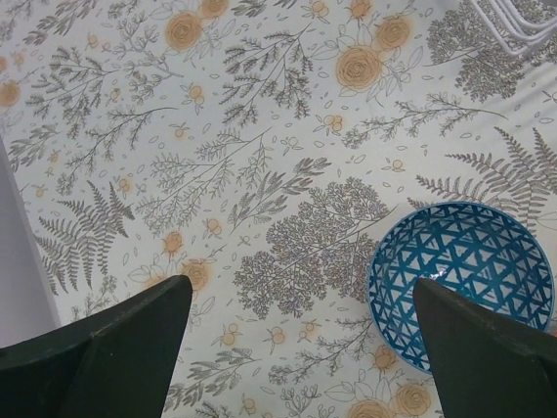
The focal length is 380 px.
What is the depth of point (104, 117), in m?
0.396
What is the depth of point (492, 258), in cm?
28.4
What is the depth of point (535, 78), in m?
0.300
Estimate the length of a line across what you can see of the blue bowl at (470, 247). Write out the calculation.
Actual span ≈ 11.6 cm
Edges: (370, 309), (540, 248)
Span in pixels = √((540 - 370)² + (309 - 248)²) = 181 px
